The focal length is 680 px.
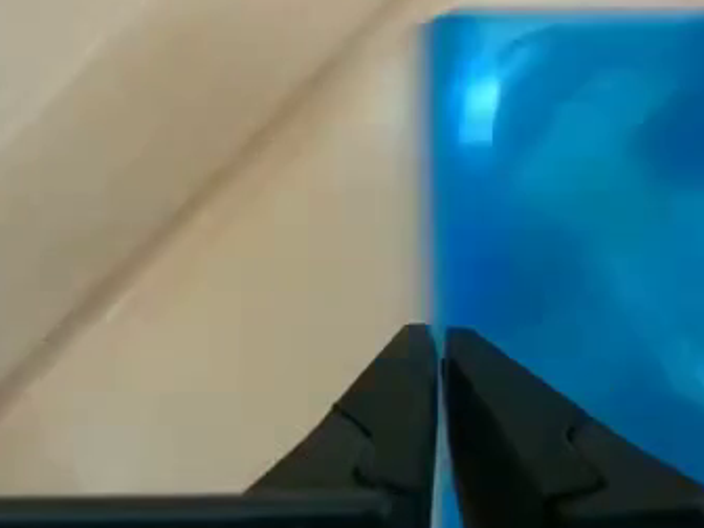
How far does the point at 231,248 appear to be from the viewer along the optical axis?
15.9cm

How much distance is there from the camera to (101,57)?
0.144 m

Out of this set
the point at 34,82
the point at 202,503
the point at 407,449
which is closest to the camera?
the point at 202,503

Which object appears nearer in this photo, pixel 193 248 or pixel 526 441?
pixel 526 441

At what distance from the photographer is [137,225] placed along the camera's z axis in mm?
153

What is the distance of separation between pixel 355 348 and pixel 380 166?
0.046 meters

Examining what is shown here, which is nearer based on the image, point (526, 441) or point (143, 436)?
point (526, 441)

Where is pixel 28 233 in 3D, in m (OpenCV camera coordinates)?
(-0.069, -0.007, 0.147)

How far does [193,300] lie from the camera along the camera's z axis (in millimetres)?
159

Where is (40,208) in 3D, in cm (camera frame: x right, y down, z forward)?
(-6.6, -1.2, 14.7)

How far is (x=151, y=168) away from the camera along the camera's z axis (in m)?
0.151

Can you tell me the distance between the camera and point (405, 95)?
0.163m

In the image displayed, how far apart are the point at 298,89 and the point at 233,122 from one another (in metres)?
0.017

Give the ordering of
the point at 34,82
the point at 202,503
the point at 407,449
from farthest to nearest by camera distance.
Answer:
1. the point at 34,82
2. the point at 407,449
3. the point at 202,503

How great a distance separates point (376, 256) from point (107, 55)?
76 millimetres

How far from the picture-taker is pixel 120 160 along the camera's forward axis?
0.149m

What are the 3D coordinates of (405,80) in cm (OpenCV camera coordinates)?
(1.3, -4.5, 16.3)

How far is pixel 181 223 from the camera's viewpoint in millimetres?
155

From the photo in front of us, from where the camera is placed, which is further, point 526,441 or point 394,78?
point 394,78

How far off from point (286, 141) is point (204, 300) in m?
0.042

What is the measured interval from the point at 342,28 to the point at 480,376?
10.1 cm

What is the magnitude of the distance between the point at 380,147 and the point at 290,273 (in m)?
0.037

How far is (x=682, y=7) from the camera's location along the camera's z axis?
0.177 meters
